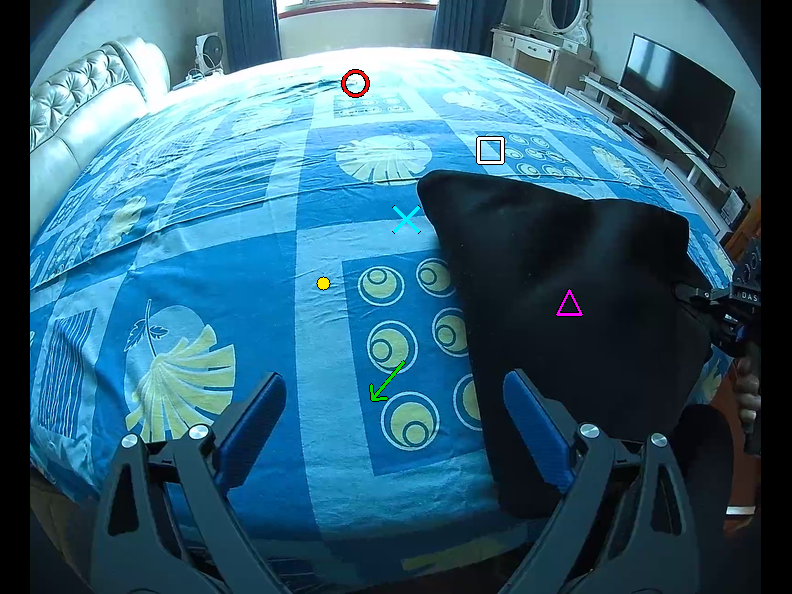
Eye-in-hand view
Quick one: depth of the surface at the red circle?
That's 56.8 cm.
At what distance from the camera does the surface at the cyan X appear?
25.9 cm from the camera.
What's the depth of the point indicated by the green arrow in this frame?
Maybe 16.8 cm.
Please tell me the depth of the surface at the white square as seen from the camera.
About 35.5 cm.
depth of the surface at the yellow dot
Close to 21.4 cm.
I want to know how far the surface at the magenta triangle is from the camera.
Close to 16.1 cm.
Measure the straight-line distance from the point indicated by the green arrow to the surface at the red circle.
Straight line: 73.6 cm.
